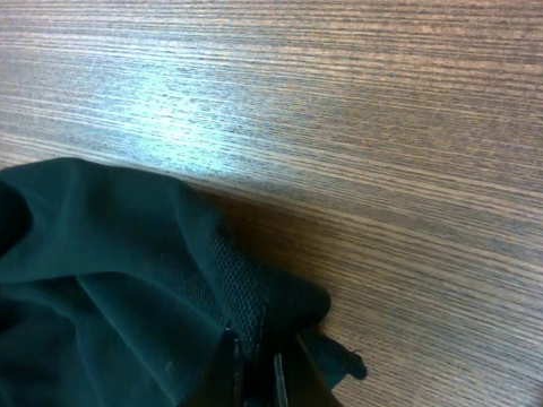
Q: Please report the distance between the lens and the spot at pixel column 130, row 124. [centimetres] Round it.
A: approximately 20 centimetres
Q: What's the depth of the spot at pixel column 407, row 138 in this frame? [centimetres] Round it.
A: approximately 15 centimetres
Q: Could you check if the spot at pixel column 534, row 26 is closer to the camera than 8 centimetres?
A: no
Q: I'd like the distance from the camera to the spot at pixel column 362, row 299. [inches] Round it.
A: approximately 6 inches
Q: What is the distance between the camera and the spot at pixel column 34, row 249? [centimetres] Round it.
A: approximately 23 centimetres
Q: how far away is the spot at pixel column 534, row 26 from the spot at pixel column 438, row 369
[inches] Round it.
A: approximately 5 inches
